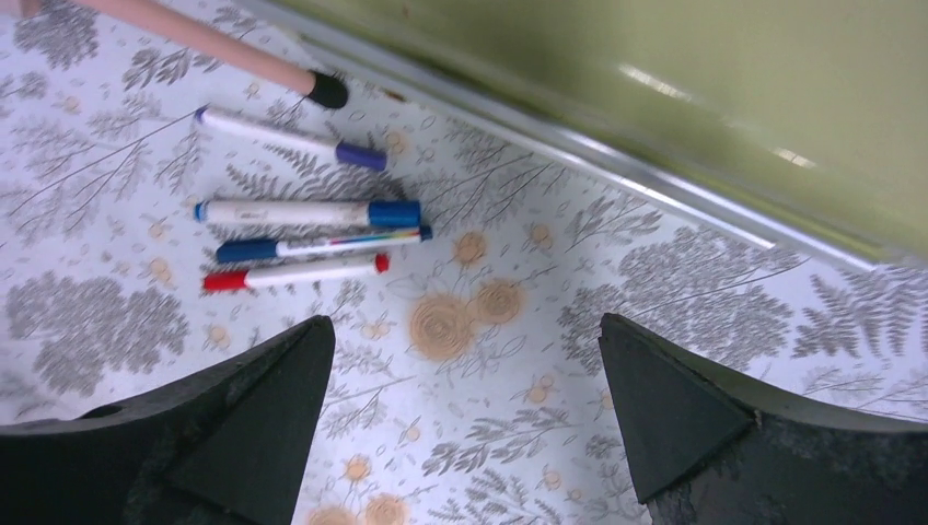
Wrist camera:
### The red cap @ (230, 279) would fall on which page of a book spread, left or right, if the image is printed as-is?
left

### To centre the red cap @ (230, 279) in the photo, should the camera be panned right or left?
left

